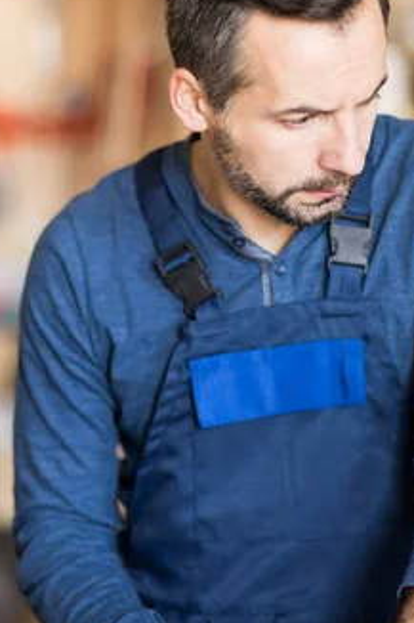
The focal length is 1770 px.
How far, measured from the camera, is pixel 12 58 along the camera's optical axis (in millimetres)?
4610

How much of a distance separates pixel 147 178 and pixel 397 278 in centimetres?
32

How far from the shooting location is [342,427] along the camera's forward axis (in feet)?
6.34

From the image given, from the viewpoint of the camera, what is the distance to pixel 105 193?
6.76 ft

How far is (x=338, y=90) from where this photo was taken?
183 centimetres

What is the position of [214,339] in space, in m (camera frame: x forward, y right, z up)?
(1.95, 0.01, -0.03)

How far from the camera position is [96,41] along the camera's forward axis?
4.62m

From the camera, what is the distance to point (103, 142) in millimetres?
4516

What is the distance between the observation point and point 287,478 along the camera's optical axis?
192 centimetres

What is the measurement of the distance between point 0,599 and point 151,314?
2721 mm

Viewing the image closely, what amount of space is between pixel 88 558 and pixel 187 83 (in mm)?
545

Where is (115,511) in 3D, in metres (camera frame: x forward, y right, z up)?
(2.02, -0.10, -0.23)

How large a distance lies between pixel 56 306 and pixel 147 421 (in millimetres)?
166

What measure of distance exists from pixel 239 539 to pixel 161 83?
2.46m

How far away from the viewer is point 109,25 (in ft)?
15.1

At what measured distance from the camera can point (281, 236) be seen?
2007 millimetres

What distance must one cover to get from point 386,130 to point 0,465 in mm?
2322

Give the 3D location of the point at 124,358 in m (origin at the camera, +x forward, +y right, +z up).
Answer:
(1.99, -0.09, -0.05)
